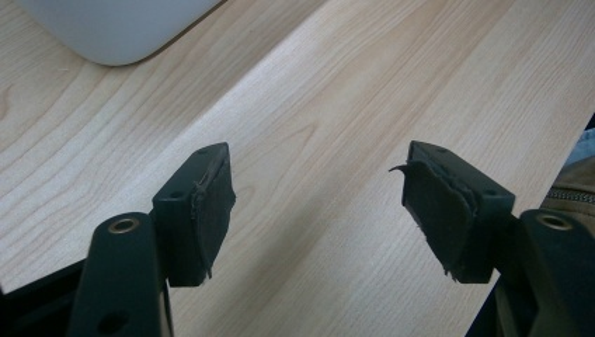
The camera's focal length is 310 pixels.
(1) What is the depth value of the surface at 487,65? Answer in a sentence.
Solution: Measured from the camera, the surface at 487,65 is 194 mm away.
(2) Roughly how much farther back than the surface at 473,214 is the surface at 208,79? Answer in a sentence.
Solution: The camera's distance to the surface at 208,79 is greater than its distance to the surface at 473,214 by 101 mm.
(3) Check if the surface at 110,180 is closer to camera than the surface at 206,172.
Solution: nope
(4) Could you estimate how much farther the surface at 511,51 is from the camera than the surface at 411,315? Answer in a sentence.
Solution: Subtracting the depth of the surface at 411,315 from that of the surface at 511,51 gives 53 mm.
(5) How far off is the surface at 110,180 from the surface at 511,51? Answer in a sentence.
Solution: The direct distance between the surface at 511,51 and the surface at 110,180 works out to 253 mm.
